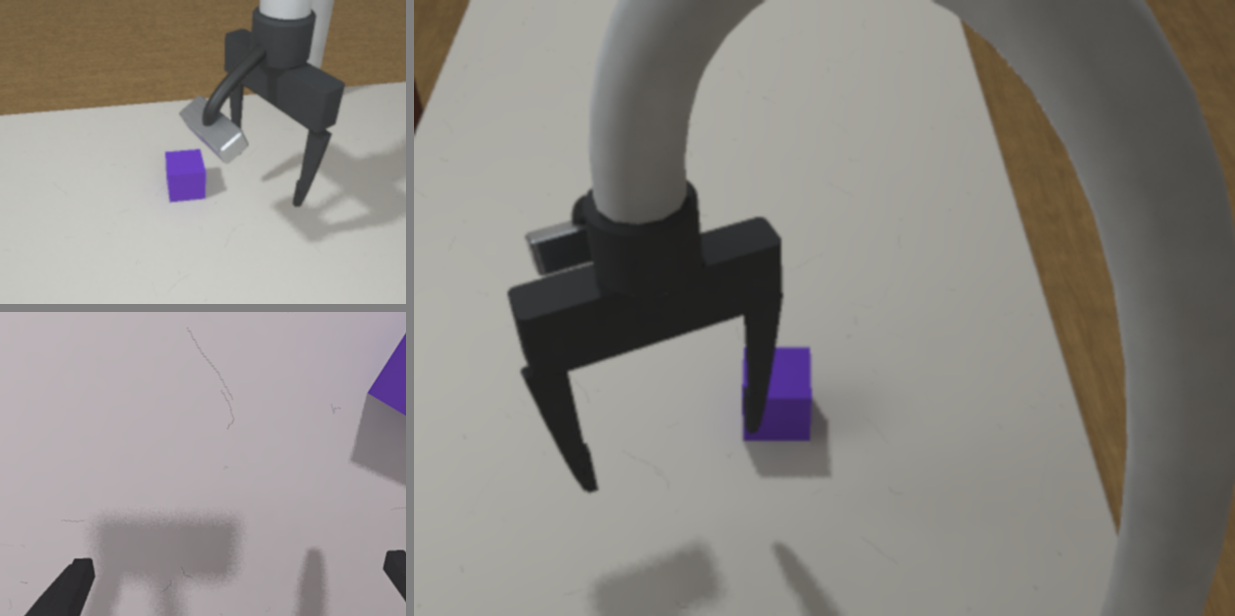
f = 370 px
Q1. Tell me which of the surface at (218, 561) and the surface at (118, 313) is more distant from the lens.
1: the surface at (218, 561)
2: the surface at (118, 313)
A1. 1: the surface at (218, 561)

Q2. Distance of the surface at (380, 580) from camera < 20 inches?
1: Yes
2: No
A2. 1: Yes

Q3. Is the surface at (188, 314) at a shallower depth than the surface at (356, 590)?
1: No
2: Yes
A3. 2: Yes

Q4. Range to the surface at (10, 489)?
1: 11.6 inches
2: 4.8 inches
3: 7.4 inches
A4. 3: 7.4 inches

